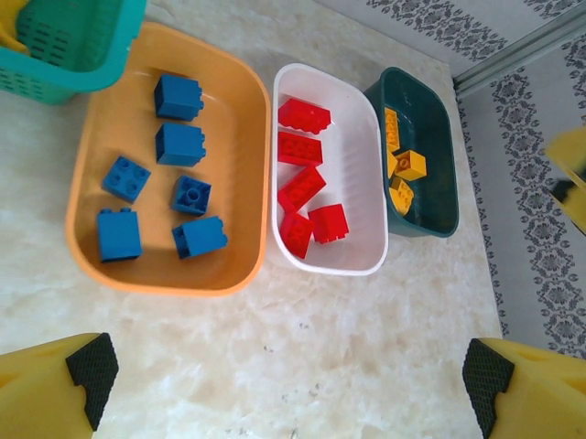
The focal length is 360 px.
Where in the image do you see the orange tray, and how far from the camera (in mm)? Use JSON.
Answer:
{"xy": [247, 165], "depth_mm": 390}

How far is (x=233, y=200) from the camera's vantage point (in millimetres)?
396

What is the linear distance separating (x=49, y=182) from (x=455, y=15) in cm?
67.8

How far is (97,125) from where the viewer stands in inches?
12.66

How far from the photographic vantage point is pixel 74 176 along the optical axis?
26.4 cm

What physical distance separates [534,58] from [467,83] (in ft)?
0.416

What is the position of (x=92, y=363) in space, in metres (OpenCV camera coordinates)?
(-0.046, 0.033, 0.084)

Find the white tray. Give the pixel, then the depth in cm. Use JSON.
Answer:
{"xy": [366, 183], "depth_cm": 47.2}

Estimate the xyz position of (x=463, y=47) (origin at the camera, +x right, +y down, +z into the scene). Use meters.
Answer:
(0.352, -0.350, 0.709)

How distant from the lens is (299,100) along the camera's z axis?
48.0 cm

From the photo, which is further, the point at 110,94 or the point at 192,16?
the point at 192,16

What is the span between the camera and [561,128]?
0.658m

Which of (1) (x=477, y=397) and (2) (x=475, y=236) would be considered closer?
(1) (x=477, y=397)

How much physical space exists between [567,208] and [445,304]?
1.012 feet

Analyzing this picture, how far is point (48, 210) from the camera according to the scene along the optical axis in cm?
30.7

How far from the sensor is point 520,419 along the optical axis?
73mm

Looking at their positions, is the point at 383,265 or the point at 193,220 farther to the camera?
the point at 383,265

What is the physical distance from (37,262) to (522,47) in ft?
2.852

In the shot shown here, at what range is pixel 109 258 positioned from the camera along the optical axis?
0.961ft
